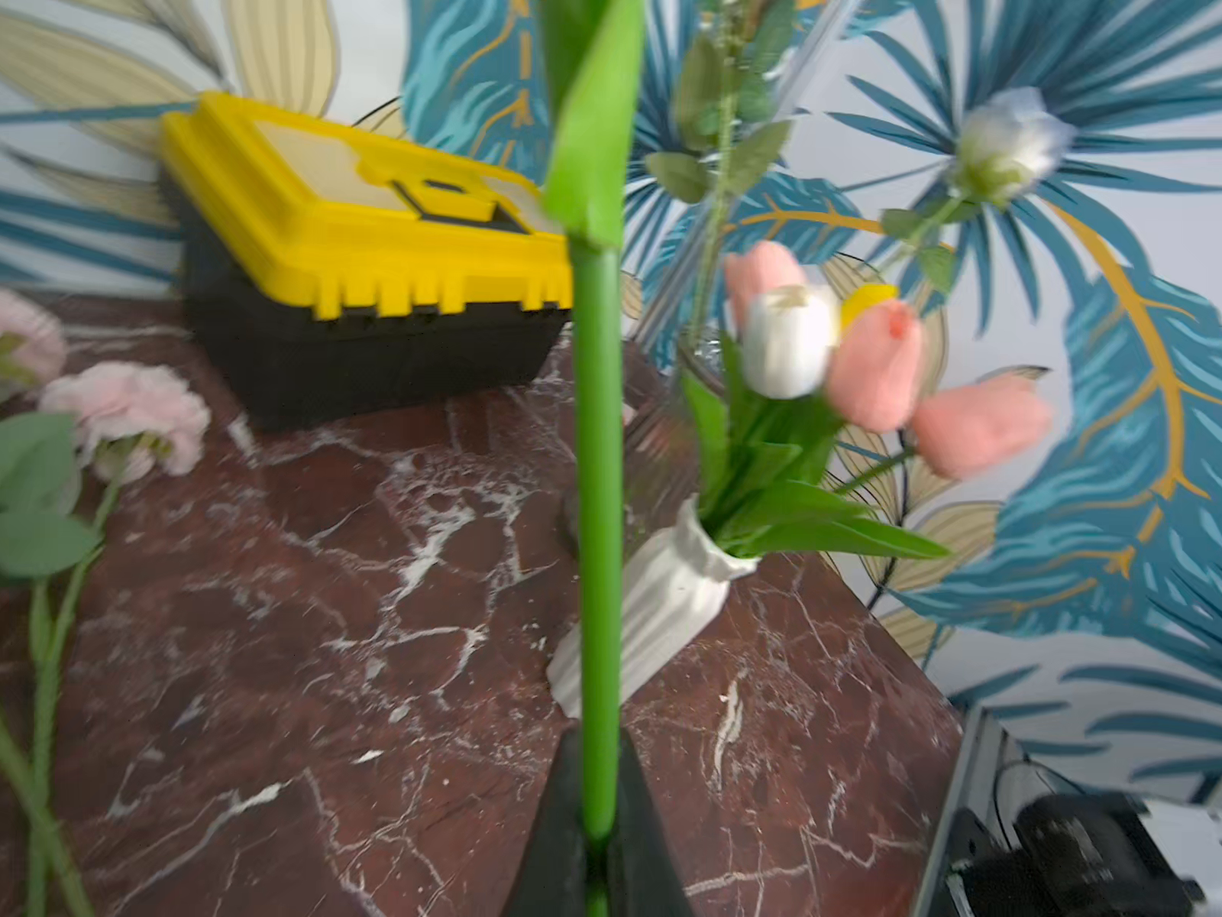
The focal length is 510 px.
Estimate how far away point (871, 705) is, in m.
0.570
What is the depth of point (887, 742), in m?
0.543
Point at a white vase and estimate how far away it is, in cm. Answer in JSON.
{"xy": [680, 571], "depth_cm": 29.8}
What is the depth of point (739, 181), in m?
0.393
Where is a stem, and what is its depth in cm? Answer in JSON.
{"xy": [593, 262], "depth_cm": 5.1}
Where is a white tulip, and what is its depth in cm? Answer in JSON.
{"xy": [791, 322], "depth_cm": 19.1}
